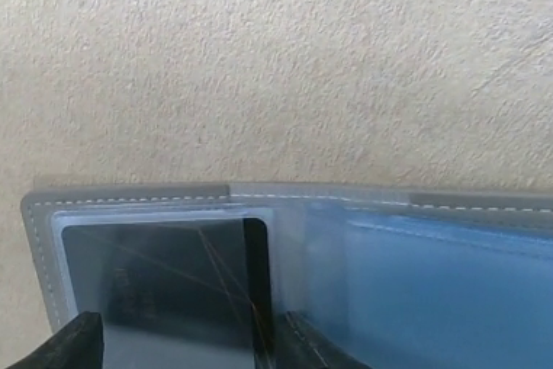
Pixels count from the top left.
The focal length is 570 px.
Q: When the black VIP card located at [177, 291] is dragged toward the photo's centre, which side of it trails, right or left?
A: Left
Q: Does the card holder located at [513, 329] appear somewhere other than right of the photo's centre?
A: No
